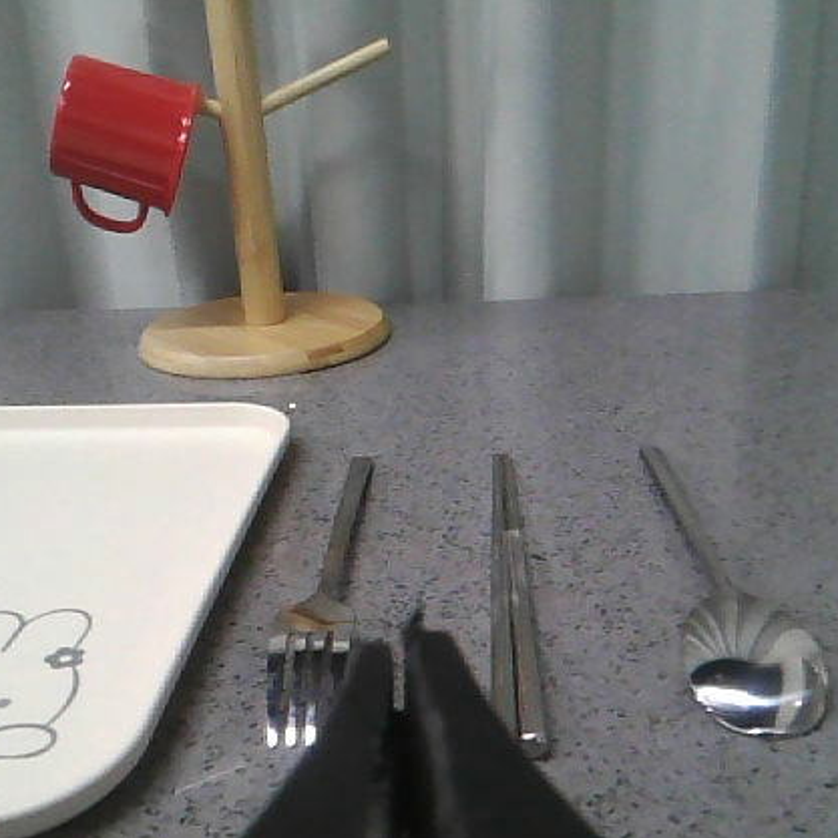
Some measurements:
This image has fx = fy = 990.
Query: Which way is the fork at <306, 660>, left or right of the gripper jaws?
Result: Left.
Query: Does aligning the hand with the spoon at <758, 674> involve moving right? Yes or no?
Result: Yes.
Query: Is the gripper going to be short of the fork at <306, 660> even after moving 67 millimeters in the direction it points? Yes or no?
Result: Yes.
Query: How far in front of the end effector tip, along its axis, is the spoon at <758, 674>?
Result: 0.130 meters.
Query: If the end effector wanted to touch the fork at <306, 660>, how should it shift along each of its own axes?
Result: 0.026 meters left, 0.078 meters down, 0.131 meters forward.
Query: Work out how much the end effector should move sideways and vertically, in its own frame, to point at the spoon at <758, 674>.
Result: 0.095 meters right, 0.081 meters down.
